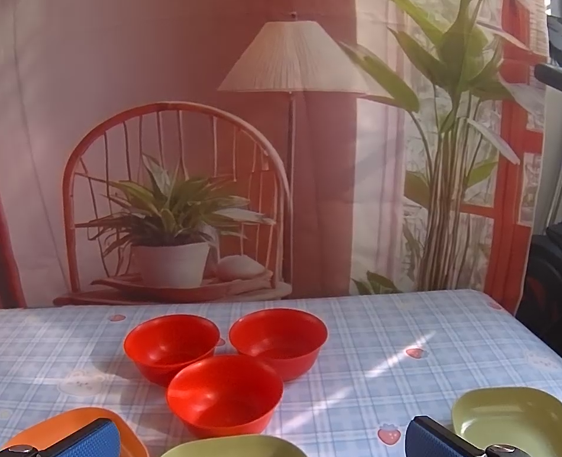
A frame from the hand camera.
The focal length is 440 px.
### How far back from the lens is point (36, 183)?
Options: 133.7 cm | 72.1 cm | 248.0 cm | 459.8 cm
72.1 cm

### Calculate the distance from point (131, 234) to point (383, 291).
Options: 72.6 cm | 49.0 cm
49.0 cm

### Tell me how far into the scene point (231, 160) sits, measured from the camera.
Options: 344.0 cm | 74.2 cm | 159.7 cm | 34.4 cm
74.2 cm

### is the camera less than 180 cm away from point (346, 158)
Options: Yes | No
Yes

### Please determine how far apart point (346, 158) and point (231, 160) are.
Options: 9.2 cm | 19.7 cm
19.7 cm

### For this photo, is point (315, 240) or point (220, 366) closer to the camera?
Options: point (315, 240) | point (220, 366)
point (220, 366)

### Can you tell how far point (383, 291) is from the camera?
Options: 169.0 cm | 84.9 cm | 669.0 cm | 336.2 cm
84.9 cm

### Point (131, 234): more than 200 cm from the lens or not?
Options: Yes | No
No

